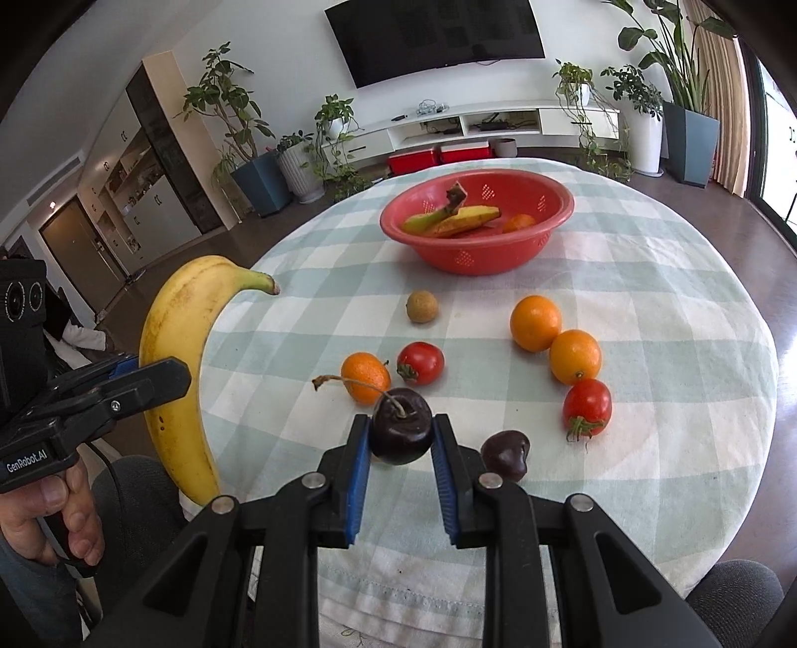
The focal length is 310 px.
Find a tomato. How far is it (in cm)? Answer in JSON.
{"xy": [588, 406], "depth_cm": 13.8}
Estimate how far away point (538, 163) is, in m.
0.429
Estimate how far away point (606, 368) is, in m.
0.172
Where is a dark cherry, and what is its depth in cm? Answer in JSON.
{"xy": [401, 434], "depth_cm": 10.7}
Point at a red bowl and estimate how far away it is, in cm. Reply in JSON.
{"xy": [548, 199], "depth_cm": 25.9}
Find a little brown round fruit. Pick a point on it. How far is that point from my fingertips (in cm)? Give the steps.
Where the fingertips would meet: pixel (401, 429), depth ≈ 12.9 cm
Little brown round fruit: pixel (422, 306), depth ≈ 23.8 cm
Ahead = object depth - fingertip depth = 23.8 - 12.9 = 10.9 cm
Right of the fingertips ≈ 1.7 cm
Down from the fingertips ≈ -6.7 cm
Distance = √(ahead² + right² + down²) = √(10.9² + 1.7² + (-6.7)²) = 12.9 cm
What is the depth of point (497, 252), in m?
0.220
